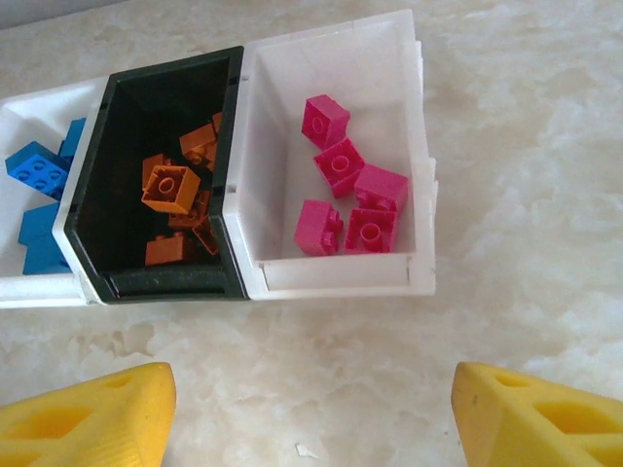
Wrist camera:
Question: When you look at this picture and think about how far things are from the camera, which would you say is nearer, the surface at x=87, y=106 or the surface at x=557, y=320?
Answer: The surface at x=557, y=320.

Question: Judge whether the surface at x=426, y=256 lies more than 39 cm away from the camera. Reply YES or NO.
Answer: NO.

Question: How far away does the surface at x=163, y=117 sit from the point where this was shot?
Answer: 34.4 cm.

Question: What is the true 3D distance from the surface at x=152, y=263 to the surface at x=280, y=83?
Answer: 17.0 cm.

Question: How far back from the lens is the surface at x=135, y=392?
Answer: 7.4 cm.

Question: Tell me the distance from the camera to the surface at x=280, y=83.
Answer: 30.1 cm.

